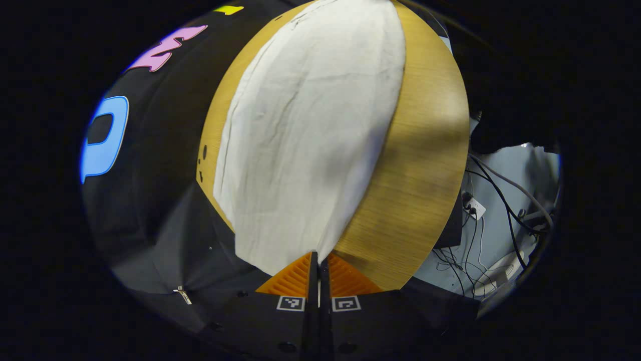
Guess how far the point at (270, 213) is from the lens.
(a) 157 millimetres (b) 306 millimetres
a
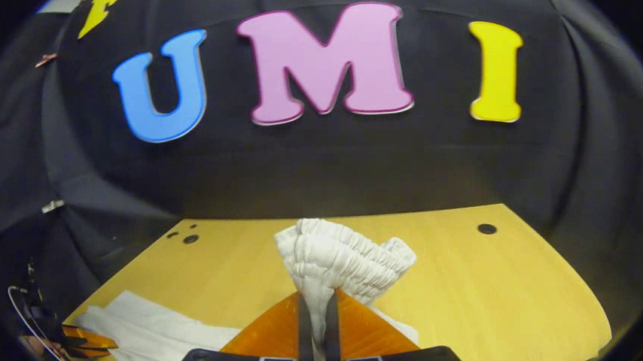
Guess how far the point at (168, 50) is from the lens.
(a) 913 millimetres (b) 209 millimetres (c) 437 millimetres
c
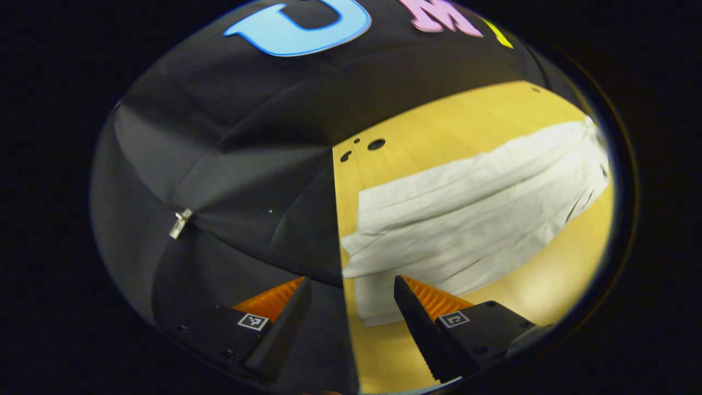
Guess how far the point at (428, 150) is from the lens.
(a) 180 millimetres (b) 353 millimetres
b
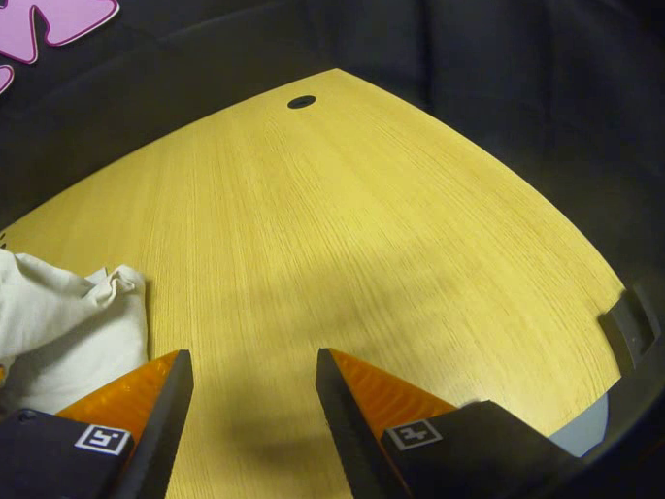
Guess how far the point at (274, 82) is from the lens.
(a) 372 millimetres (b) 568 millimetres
b
